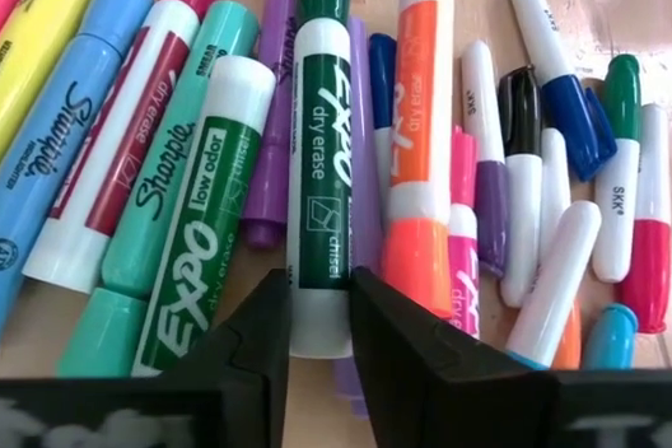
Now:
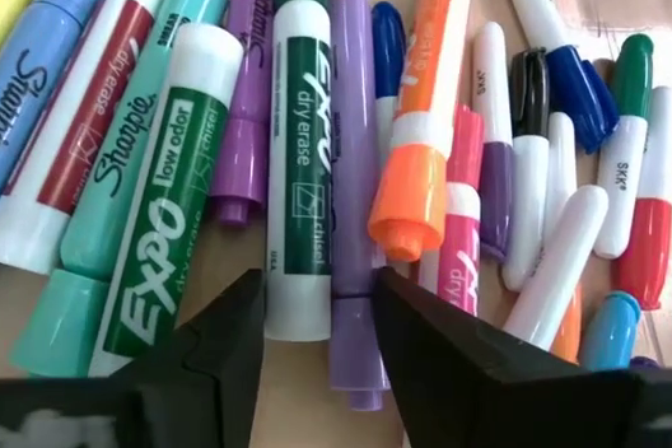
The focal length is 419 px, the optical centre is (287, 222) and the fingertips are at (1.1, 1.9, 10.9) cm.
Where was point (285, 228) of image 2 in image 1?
[300, 242]
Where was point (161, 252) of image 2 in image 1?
[194, 272]
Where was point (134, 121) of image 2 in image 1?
[174, 148]
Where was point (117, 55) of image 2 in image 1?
[158, 86]
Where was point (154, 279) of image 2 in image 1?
[188, 298]
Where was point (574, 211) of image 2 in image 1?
[568, 226]
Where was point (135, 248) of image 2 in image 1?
[171, 269]
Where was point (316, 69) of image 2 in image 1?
[333, 84]
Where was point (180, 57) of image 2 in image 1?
[217, 88]
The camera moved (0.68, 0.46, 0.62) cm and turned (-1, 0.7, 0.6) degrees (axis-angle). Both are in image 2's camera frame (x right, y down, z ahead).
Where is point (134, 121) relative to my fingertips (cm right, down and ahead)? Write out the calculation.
In image 1: (174, 148)
Lens distortion: small
Without the rotation = (174, 148) rotated by (1, -0.7, -0.6) degrees = (167, 141)
Disparity in x = 167 - 134 = 33 px
Pixels from centre = 167 - 287 = -120 px
Depth = (focal length × move right - pixels from centre × move ahead) / disparity = (419 × 0.68 - (-120) × 0.62) / 33 = (284.92 - (-74.4)) / 33 = 359.32 / 33 = 10.9 cm
Right of the camera = (x - centre x) × depth / focal length = (134 - 287) × 10.9 / 419 = -4.0 cm
Down from the camera = (y - centre y) × depth / focal length = (121 - 222) × 10.9 / 419 = -2.6 cm
Offset = (right, down, depth) - fingertips = (-4.0, -2.6, 10.9) - (1.1, 1.9, 10.9) = (-5.1, -4.5, 0.0) cm
Between the fingers? no
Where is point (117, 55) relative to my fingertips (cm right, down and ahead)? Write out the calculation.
In image 1: (158, 86)
Lens distortion: small
Without the rotation = (158, 86) rotated by (1, -0.7, -0.6) degrees = (150, 79)
Disparity in x = 150 - 117 = 33 px
Pixels from centre = 150 - 287 = -137 px
Depth = (focal length × move right - pixels from centre × move ahead) / disparity = (419 × 0.68 - (-137) × 0.62) / 33 = (284.92 - (-84.94)) / 33 = 369.86 / 33 = 11.2 cm
Right of the camera = (x - centre x) × depth / focal length = (117 - 287) × 11.2 / 419 = -4.5 cm
Down from the camera = (y - centre y) × depth / focal length = (55 - 222) × 11.2 / 419 = -4.5 cm
Offset = (right, down, depth) - fingertips = (-4.5, -4.5, 11.2) - (1.1, 1.9, 10.9) = (-5.6, -6.4, 0.3) cm
Between the fingers? no
